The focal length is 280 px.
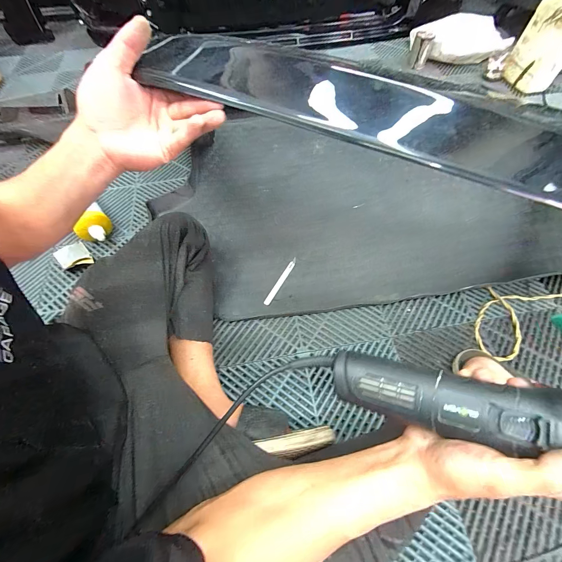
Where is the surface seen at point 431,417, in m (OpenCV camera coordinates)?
(0.142, 0.129, 0.260)

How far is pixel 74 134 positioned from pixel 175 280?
11.16 inches

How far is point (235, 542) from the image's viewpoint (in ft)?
0.81

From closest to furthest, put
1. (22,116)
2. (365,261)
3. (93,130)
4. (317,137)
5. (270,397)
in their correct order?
(93,130) → (270,397) → (365,261) → (317,137) → (22,116)

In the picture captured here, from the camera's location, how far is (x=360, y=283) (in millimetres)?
660

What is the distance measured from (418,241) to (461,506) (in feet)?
1.79

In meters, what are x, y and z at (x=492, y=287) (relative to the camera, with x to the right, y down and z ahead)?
(0.492, 0.014, 0.643)

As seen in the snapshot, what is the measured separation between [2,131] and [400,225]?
1.31 m

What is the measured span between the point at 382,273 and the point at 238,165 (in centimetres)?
55.1

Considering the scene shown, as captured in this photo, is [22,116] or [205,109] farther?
[22,116]

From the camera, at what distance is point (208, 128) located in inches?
11.32

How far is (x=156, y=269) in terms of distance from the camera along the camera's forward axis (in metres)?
0.52

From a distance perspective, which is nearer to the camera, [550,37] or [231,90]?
[231,90]

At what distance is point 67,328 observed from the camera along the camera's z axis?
46.1 centimetres

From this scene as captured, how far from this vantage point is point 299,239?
0.71m

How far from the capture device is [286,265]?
2.232 ft

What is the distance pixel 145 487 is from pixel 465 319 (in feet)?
2.17

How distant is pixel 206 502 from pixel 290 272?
0.47 metres

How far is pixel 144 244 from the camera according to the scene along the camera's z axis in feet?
1.77

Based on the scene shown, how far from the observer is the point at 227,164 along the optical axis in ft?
2.89

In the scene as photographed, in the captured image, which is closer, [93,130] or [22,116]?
[93,130]

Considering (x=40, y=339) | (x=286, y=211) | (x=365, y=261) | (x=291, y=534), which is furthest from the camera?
(x=286, y=211)

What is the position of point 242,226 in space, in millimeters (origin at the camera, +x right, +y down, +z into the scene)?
(-103, -145, 740)
